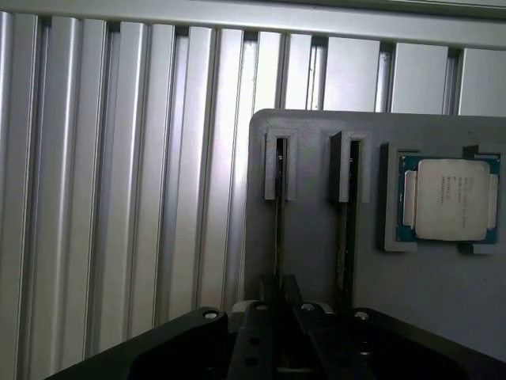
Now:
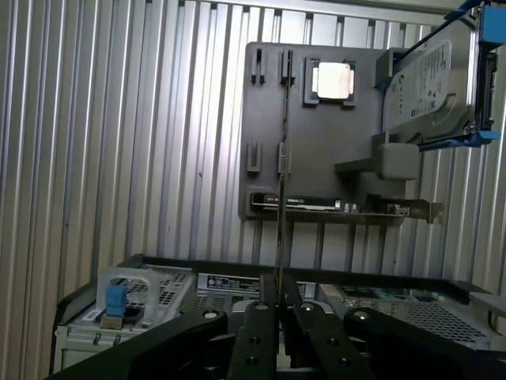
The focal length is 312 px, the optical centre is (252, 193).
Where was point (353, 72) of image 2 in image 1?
[495, 178]
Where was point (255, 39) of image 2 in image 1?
[272, 99]
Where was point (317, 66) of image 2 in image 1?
[414, 169]
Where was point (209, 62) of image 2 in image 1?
[174, 151]
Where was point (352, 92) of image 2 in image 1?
[493, 224]
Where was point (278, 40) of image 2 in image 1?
[321, 100]
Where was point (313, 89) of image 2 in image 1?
[405, 221]
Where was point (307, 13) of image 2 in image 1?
[383, 42]
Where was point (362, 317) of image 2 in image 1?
on the gripper
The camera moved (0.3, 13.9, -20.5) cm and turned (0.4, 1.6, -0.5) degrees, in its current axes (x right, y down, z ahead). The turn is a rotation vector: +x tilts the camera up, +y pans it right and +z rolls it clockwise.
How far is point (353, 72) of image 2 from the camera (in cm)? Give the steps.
Same point in image 1: (495, 178)
Lens distortion: small
With the camera's turn undone = (495, 178) rotated by (-0.4, -1.6, 0.5) degrees = (481, 183)
Shift in x = 481 - 353 = 128 px
Pixels from centre = 481 - 252 = 229 px
Depth = (focal length * move right - pixels from centre * move ahead) / shift = (312 * 0.3 - 229 * (-20.5)) / 128 = (93.6 - (-4694.5)) / 128 = 4788.1 / 128 = 37.4 cm
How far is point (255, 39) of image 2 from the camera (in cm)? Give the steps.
Same point in image 1: (272, 99)
Lens distortion: small
With the camera's turn undone = (272, 99) rotated by (-0.4, -1.6, 0.5) degrees = (264, 102)
Shift in y = 102 - 39 = 63 px
Pixels from centre = 102 - 193 = -91 px
Depth = (focal length * move down - pixels from centre * move ahead) / shift = (312 * 13.9 - (-91) * (-20.5)) / 63 = (4336.8 - 1865.5) / 63 = 2471.3 / 63 = 39.2 cm
